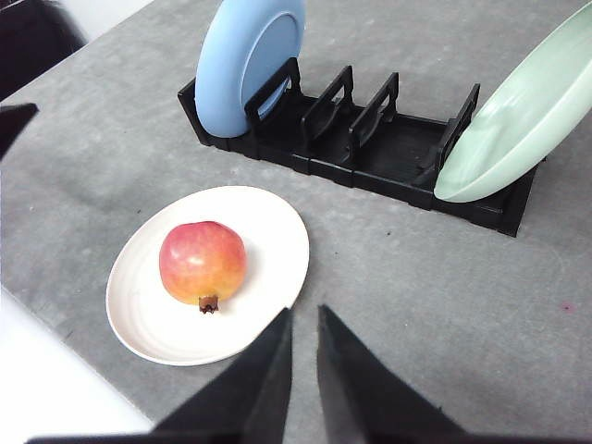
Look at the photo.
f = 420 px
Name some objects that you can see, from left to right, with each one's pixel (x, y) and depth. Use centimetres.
- white plate: [157, 327], 39.0 cm
- blue plate: [245, 43], 41.4 cm
- black dish rack: [376, 147], 49.4 cm
- light green plate: [548, 93], 37.7 cm

